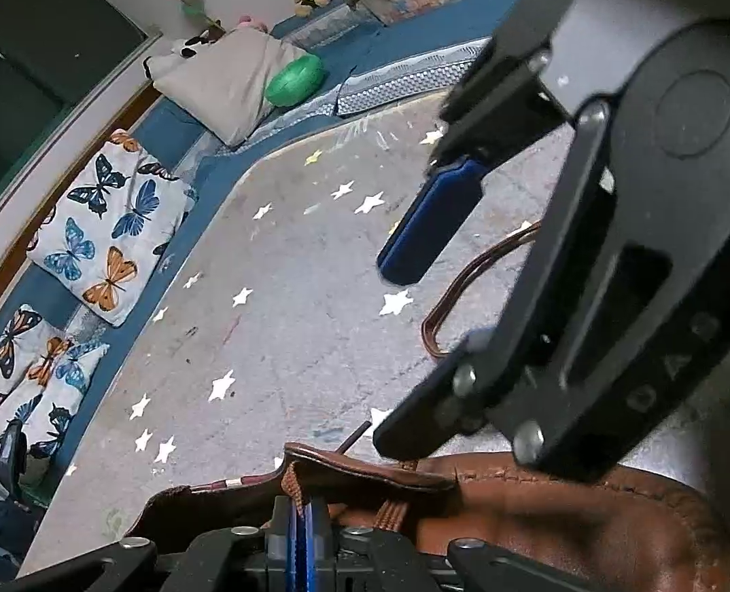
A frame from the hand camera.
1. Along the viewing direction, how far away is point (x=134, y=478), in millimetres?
That's 371 millimetres.
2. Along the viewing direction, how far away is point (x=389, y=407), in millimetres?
That's 270 millimetres.
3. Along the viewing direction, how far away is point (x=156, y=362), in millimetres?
That's 476 millimetres.
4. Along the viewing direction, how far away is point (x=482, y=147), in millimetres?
That's 169 millimetres.
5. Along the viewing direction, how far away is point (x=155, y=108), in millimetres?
That's 2001 millimetres.
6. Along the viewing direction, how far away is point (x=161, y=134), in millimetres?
That's 1955 millimetres.
